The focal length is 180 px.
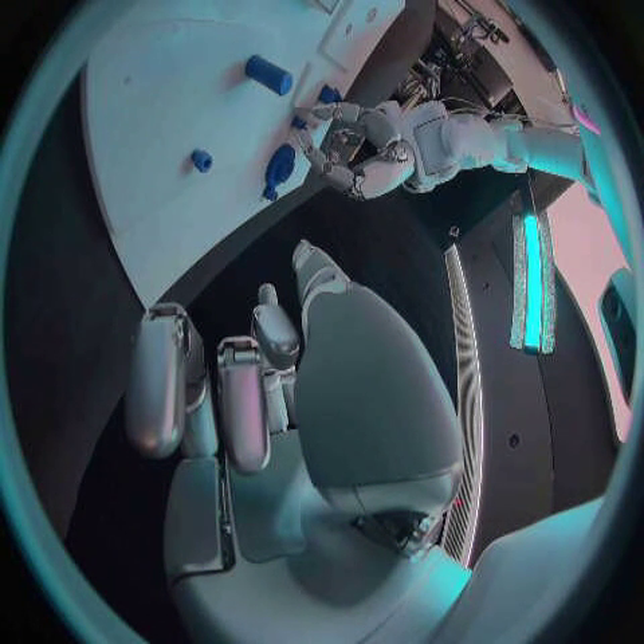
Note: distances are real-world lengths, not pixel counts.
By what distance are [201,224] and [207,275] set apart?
12.8cm

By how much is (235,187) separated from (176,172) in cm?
10.2

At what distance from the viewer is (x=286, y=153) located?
230mm

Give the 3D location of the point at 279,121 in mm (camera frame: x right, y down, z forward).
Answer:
(-47, -201, 171)

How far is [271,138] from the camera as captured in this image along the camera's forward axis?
185 mm

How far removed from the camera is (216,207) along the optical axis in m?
0.187

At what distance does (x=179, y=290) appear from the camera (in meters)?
0.227

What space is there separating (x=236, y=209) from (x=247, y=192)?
0.026 meters

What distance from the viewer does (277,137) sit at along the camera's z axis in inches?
7.58

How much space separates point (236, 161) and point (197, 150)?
0.066 m

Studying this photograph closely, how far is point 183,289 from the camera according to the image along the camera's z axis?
23.5 cm

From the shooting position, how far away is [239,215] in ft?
0.826

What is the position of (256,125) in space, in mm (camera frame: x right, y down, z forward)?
(-66, -171, 146)

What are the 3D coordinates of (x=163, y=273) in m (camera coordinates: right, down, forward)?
(-0.179, -0.045, 0.161)

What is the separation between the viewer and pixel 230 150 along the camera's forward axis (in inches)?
5.58

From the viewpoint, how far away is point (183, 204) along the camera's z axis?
133 millimetres
